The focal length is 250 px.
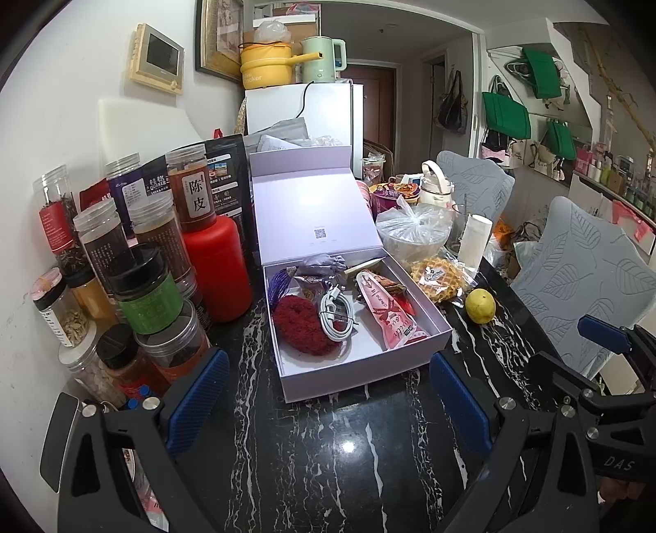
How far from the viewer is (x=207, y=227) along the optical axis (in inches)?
12.76

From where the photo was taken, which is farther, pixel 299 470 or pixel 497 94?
pixel 497 94

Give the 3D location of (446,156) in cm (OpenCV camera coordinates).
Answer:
(49.1, -49.7, 86.1)

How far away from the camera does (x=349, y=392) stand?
0.289 metres

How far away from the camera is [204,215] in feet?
1.025

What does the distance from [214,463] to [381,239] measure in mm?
442

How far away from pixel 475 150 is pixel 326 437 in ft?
7.013

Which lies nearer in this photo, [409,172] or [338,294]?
[338,294]

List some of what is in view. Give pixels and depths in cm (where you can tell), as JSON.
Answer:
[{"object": "coiled white cable", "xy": [336, 314]}, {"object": "open white cardboard box", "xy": [361, 375], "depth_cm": 28.1}, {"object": "pink pouch", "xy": [390, 320], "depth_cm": 34.1}]

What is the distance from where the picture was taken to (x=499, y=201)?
586 millimetres

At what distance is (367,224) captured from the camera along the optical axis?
1.560ft

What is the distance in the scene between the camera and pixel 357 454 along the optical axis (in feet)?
0.725

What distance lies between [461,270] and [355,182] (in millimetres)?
287

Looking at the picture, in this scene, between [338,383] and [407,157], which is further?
[407,157]

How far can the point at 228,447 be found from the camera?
0.223 meters

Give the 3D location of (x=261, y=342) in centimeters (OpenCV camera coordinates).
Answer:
(-9.6, 9.7, 35.7)

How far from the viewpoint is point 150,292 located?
19.8 cm

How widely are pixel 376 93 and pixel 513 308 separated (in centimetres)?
393.8
